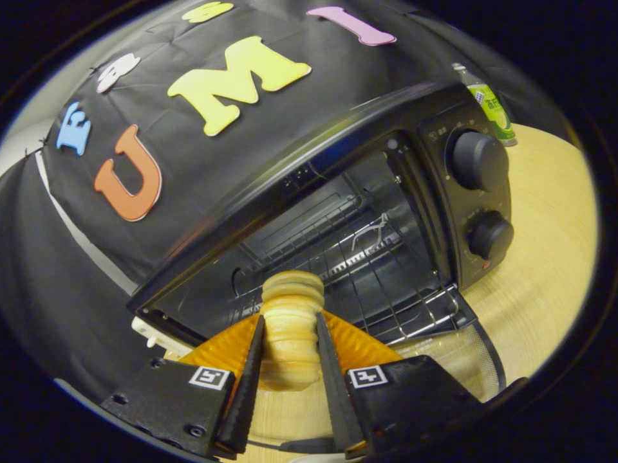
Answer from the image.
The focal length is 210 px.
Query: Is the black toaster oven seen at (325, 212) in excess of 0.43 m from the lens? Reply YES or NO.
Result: NO
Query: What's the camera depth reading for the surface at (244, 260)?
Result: 0.322 m
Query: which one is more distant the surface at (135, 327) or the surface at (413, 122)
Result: the surface at (135, 327)
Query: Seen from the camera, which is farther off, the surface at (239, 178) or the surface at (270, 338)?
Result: the surface at (239, 178)
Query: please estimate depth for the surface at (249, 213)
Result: 0.090 m
